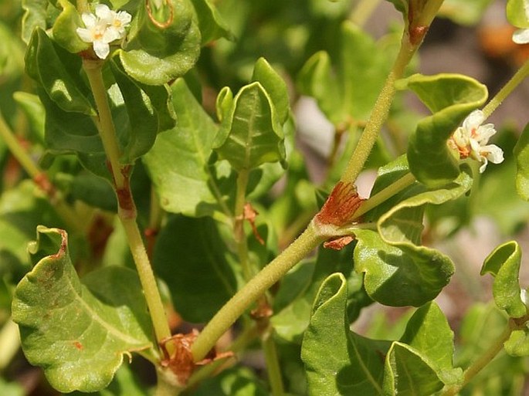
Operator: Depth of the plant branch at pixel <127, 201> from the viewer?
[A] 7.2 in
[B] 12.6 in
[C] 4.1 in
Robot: [A] 7.2 in
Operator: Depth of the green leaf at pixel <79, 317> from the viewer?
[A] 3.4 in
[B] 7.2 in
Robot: [B] 7.2 in
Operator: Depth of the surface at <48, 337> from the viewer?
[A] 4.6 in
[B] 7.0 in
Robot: [B] 7.0 in
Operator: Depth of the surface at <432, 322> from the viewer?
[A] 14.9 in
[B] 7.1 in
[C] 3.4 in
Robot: [B] 7.1 in
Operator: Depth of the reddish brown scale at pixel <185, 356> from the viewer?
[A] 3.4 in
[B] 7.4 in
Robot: [B] 7.4 in
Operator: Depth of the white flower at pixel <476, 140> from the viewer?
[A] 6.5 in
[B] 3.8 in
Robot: [A] 6.5 in
